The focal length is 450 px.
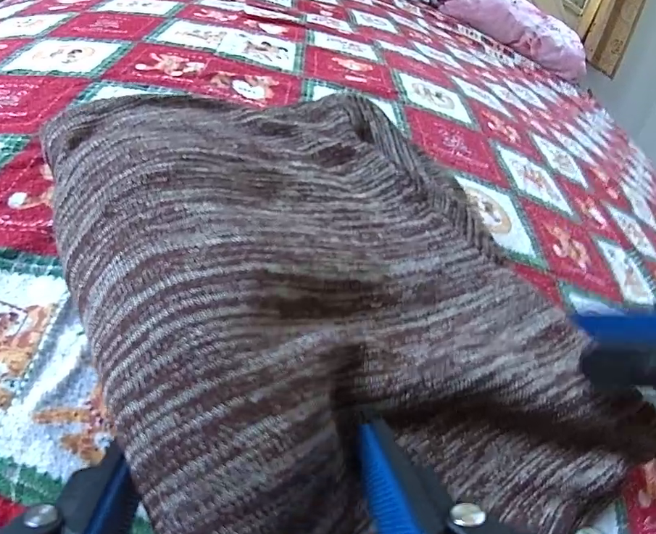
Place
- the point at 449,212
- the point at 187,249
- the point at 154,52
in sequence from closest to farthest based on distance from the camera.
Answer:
the point at 187,249 → the point at 449,212 → the point at 154,52

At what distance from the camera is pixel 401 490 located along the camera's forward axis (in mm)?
83

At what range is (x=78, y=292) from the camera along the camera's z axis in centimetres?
10.5

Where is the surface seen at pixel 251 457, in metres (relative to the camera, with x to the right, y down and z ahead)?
(-0.014, 0.038, 0.081)

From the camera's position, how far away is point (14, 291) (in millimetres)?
131

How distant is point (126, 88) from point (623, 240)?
47.5 cm

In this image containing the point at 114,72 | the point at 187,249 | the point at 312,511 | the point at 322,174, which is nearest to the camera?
the point at 312,511

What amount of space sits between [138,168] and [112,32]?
1.029 feet

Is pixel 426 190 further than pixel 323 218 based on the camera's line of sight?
Yes

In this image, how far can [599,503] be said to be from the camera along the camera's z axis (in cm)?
12.6

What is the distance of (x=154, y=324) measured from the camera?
9.3cm

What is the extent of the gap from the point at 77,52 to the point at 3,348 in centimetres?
28.7

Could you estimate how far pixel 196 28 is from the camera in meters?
0.392

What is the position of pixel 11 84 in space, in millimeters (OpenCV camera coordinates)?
(-210, -136, 231)

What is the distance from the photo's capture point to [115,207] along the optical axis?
0.117 m

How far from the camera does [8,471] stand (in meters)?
0.090

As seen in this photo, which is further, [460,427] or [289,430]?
[460,427]

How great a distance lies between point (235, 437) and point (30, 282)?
110 mm

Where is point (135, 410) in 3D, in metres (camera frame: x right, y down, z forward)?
(-0.040, 0.030, 0.083)

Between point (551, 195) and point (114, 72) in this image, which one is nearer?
point (114, 72)

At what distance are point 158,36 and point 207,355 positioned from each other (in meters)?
0.375

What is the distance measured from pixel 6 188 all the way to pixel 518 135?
1.608ft

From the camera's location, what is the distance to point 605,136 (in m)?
0.833
